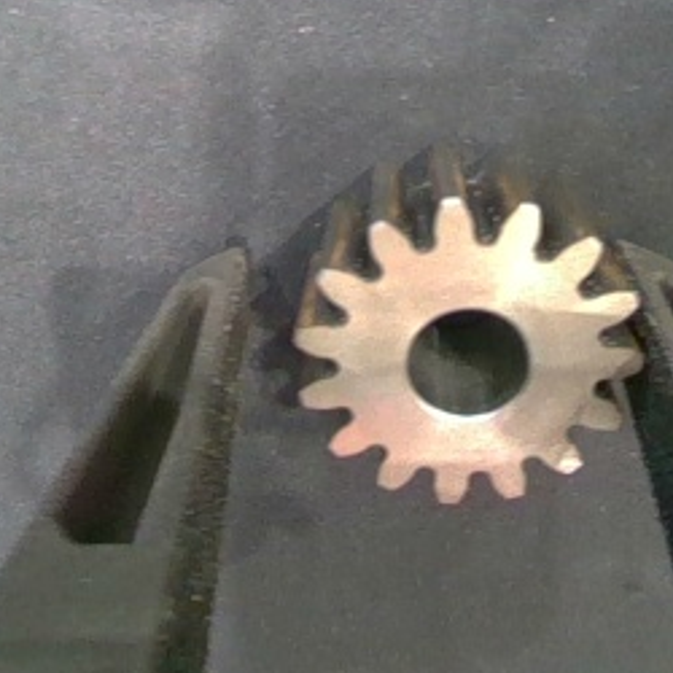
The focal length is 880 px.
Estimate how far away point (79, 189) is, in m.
0.124
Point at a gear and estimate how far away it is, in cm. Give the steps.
Position in the image: (467, 297)
Edge pixels: (310, 279), (603, 387)
Apparent size = sqrt((603 - 310)**2 + (387 - 279)**2) = 312 px
Actual size ~ 3.9 cm
Distance from the camera = focal length * actual size / apparent size = 880 * 3.9 / 312 = 11.0 cm
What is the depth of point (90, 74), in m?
0.117
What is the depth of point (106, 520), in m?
0.083
